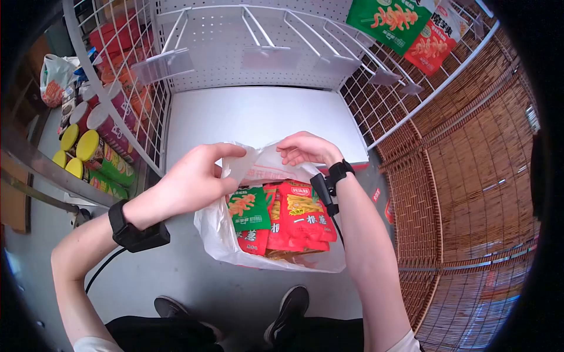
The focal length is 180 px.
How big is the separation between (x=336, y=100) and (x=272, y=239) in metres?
0.613

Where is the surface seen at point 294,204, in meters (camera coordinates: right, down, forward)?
(0.063, 0.075, 0.467)

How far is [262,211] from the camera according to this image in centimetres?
43.0

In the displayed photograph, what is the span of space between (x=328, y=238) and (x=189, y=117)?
564 mm

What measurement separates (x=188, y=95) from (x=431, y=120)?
94.4 centimetres

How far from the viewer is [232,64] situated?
0.503m

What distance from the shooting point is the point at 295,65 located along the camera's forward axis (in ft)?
1.872

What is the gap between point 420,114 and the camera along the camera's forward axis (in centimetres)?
51.2

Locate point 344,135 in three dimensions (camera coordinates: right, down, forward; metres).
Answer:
(0.281, -0.157, 0.636)

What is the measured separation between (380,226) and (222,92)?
62.7 cm

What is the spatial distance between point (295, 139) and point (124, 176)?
439 millimetres

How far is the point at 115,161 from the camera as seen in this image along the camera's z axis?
303mm

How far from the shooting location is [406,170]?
2.102ft

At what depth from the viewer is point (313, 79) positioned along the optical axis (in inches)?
25.90

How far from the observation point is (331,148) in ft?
1.130

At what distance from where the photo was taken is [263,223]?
40.5 centimetres

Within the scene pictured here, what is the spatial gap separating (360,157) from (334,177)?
364 mm

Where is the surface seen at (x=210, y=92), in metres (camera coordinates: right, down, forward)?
(-0.219, -0.305, 0.582)
